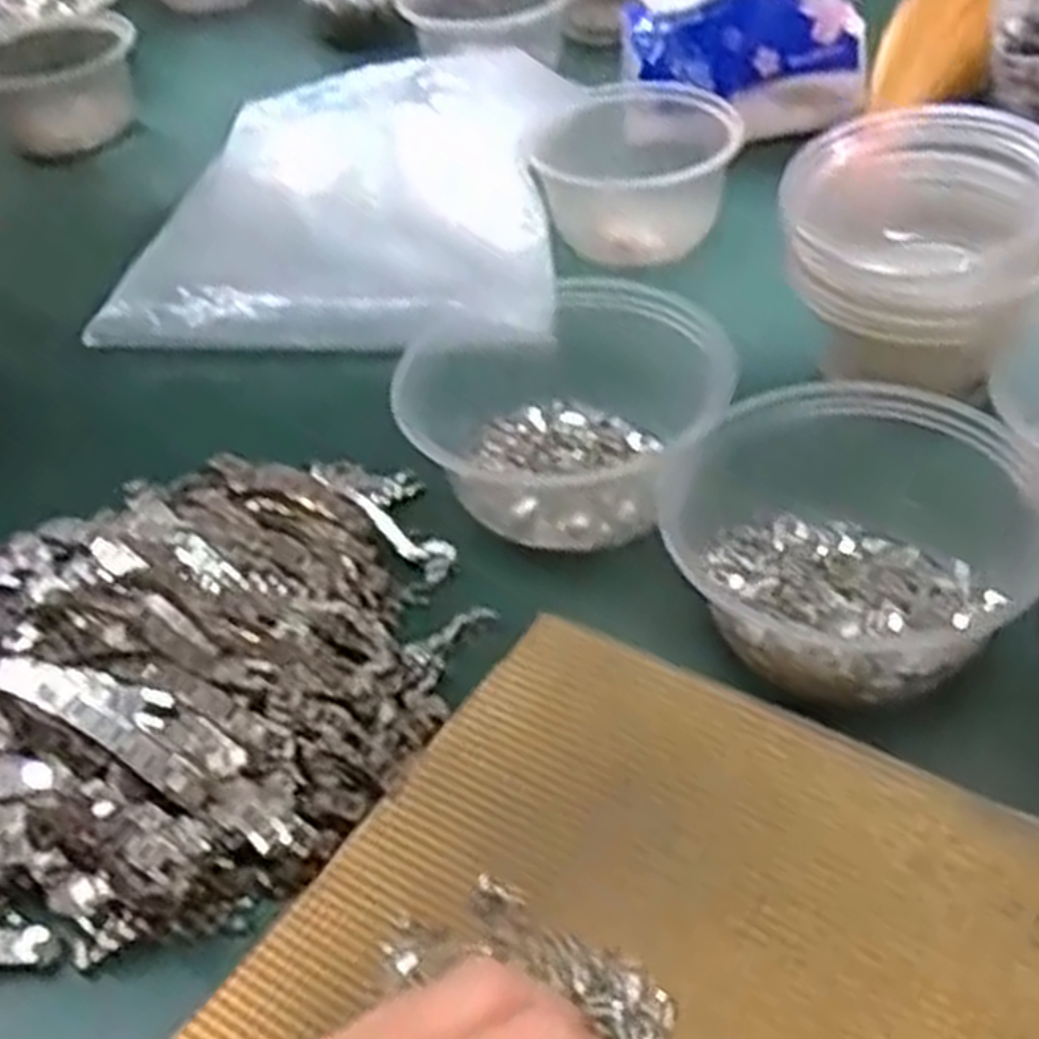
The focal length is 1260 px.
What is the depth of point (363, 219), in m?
0.693
